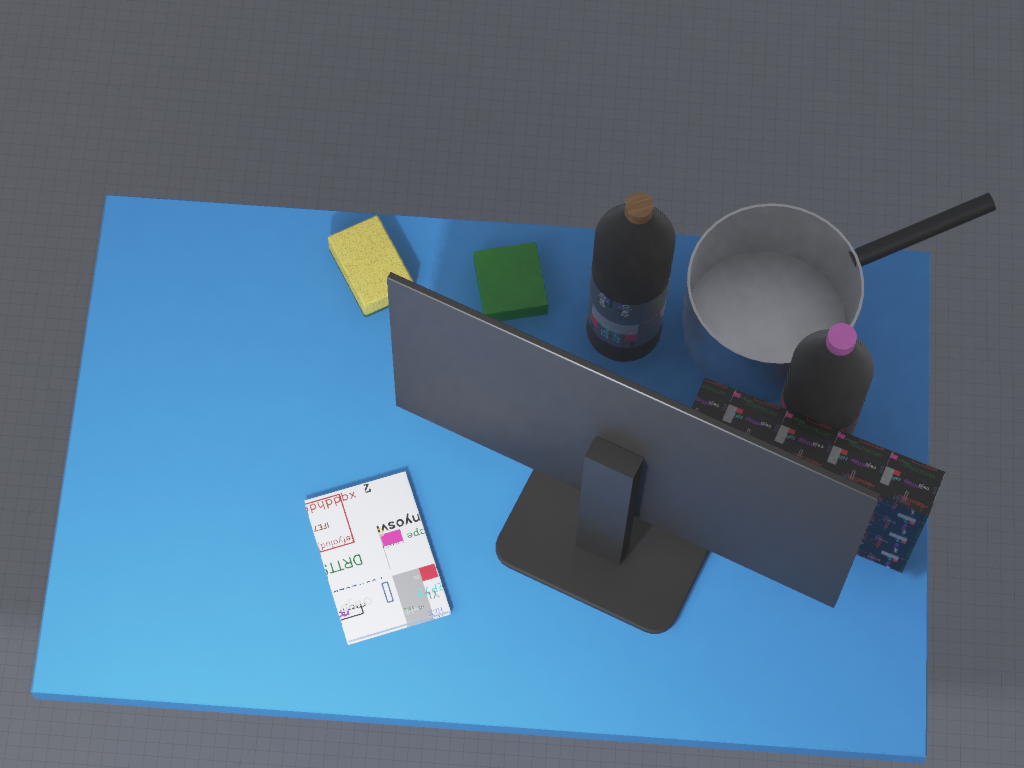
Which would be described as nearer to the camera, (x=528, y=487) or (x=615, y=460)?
(x=615, y=460)

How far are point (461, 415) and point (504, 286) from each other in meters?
0.266

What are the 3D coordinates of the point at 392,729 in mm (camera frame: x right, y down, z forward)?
(-171, 495, 3670)

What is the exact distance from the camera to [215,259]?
301.7 cm

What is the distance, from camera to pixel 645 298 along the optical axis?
2.819m

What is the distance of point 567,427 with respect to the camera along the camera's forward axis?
2650 mm

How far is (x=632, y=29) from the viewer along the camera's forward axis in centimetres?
413.6

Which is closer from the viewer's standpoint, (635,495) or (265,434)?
(635,495)

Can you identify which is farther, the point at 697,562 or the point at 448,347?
the point at 697,562

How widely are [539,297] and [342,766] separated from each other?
3.190 ft

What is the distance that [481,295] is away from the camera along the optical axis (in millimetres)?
2975

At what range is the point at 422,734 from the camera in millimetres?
3668

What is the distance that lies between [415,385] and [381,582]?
0.243m

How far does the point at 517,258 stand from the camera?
299.3cm

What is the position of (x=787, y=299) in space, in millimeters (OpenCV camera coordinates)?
(323, -99, 3001)

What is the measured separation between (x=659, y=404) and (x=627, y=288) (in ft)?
1.077

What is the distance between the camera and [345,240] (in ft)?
9.808
